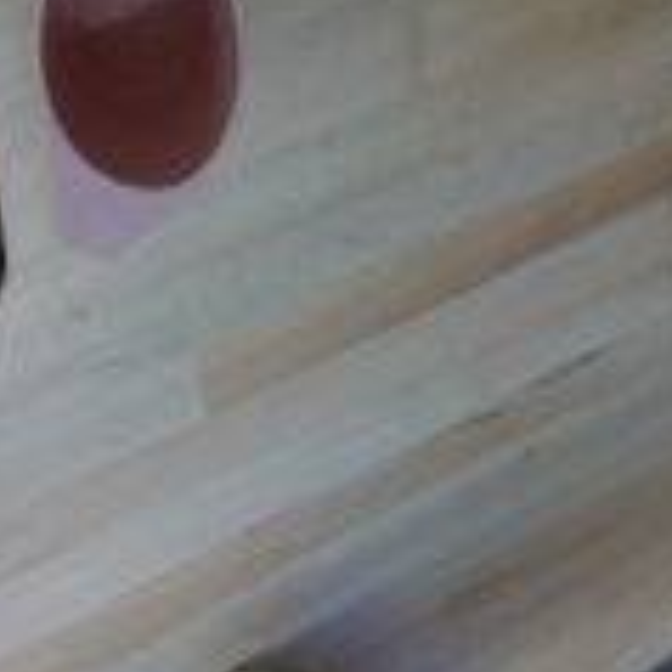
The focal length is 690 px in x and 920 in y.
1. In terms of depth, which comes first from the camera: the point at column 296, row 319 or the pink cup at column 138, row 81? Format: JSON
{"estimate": "pink cup at column 138, row 81"}
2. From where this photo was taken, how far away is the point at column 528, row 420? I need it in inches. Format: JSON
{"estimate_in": 20.6}
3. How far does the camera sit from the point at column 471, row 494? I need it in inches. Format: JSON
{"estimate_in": 20.8}
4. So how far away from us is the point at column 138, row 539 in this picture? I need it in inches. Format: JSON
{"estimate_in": 17.7}
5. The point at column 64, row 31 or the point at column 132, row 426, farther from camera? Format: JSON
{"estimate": "point at column 132, row 426"}
